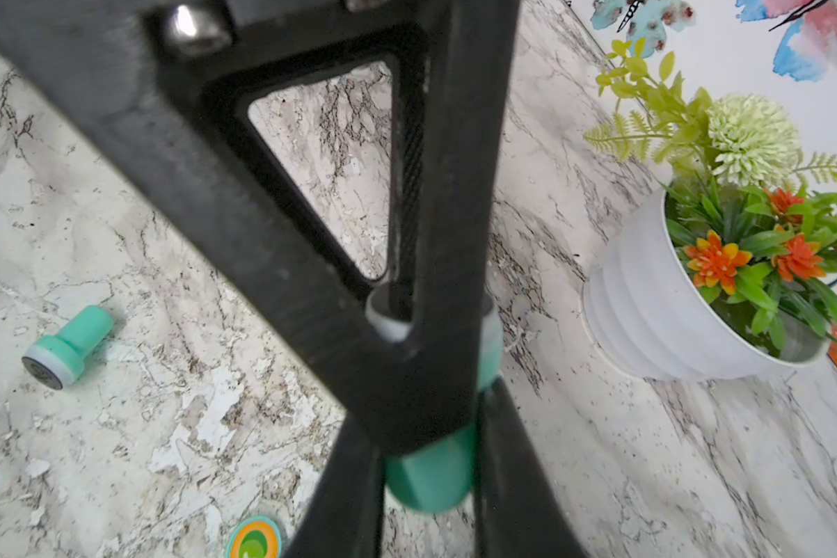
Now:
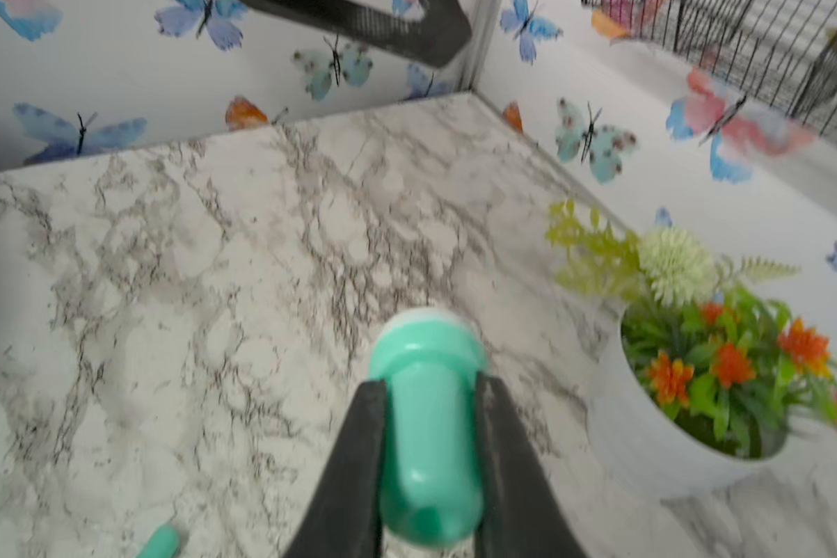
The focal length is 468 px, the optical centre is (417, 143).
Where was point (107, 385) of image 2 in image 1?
[35, 141]
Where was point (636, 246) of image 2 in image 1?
[709, 110]
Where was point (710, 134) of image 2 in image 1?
[788, 19]
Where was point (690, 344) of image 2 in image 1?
[748, 230]
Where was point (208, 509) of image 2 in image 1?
[152, 298]
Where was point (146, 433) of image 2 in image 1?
[81, 203]
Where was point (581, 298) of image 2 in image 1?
[596, 169]
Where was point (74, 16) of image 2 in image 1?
out of view
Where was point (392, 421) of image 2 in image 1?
moved
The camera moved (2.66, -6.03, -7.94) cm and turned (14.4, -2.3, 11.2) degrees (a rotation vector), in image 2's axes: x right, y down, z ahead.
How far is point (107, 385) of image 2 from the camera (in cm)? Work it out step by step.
In image 1: (35, 141)
Lens distortion: small, but non-square pixels can throw off triangulation
Depth by eye ≈ 37.6 cm
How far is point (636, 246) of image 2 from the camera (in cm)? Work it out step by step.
In image 1: (709, 110)
Lens distortion: small
Without the rotation = (709, 110) rotated by (-14.4, 2.3, -11.2) degrees = (734, 168)
Parallax in x = 734 - 636 = 98 px
Pixels from centre = 734 - 417 = 317 px
Depth = (focal length * move right - pixels from centre * move ahead) / parallax = (468 * 2.66 - 317 * (-7.94)) / 98 = (1244.88 - (-2516.98)) / 98 = 3761.86 / 98 = 38.4 cm
